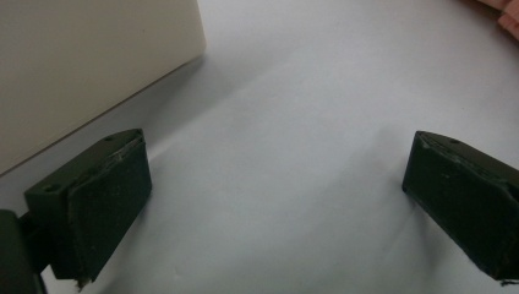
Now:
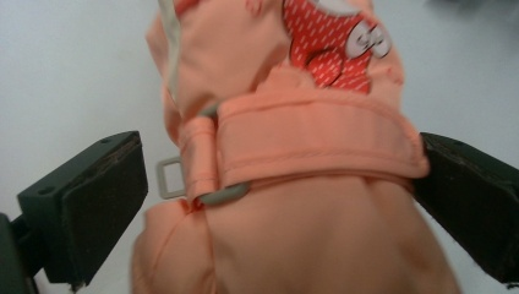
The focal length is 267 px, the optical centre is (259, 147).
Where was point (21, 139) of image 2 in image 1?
out of view
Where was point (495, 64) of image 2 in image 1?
out of view
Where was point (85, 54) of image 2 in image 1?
out of view
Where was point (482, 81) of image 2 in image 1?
out of view
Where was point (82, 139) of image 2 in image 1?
out of view
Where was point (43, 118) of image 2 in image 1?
out of view
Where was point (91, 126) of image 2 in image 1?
out of view
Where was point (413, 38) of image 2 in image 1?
out of view
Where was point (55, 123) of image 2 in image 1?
out of view
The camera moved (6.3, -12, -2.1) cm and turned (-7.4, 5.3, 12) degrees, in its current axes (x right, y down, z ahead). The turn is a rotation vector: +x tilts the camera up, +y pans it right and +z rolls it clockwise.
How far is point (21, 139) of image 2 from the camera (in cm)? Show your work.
Same point in image 1: out of view, so can't triangulate
Estimated depth ≈ 15.3 cm
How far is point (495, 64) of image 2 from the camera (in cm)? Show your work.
Same point in image 1: out of view, so can't triangulate
Estimated depth ≈ 18.3 cm
